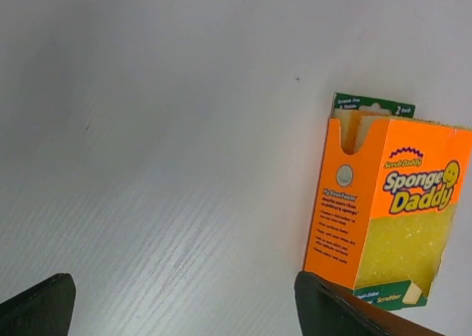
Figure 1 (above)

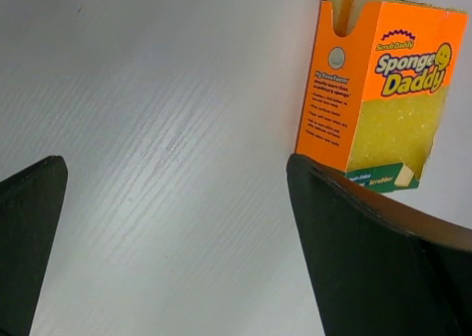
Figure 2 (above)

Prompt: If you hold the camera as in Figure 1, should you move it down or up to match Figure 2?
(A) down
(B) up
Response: A

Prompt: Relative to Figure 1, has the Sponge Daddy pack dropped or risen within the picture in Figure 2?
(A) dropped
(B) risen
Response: B

